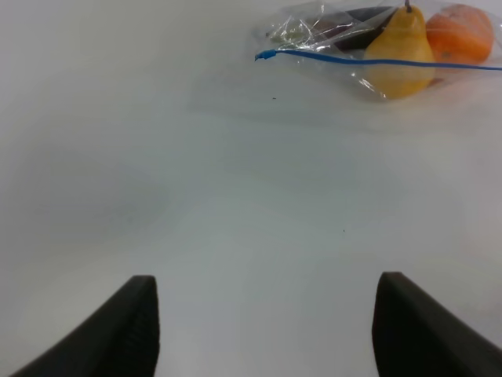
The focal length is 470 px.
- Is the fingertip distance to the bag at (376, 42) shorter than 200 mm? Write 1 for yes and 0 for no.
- 0
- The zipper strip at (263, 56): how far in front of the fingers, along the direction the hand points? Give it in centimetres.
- 41.6 cm
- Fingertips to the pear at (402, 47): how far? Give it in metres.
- 0.395 m
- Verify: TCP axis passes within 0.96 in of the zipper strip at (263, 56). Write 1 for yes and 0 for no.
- 1
